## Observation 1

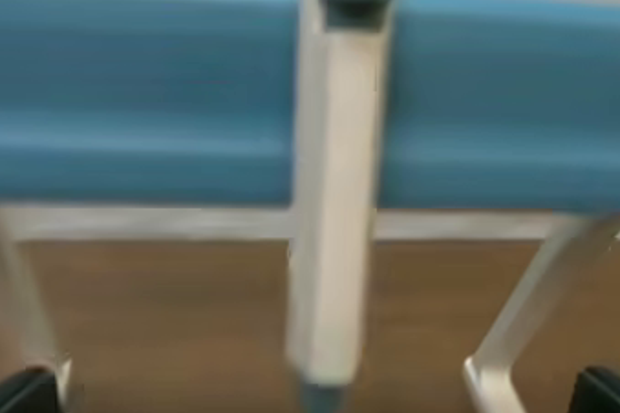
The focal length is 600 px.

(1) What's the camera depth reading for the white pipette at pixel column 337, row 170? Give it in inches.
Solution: about 7.1 inches
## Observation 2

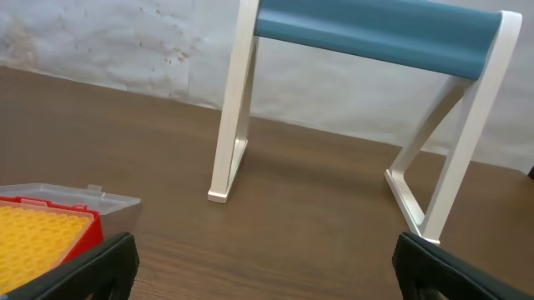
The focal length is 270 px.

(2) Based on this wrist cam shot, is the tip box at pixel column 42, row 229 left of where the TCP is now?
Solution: yes
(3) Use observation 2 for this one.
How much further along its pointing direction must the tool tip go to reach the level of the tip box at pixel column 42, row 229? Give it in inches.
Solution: about 3.4 inches
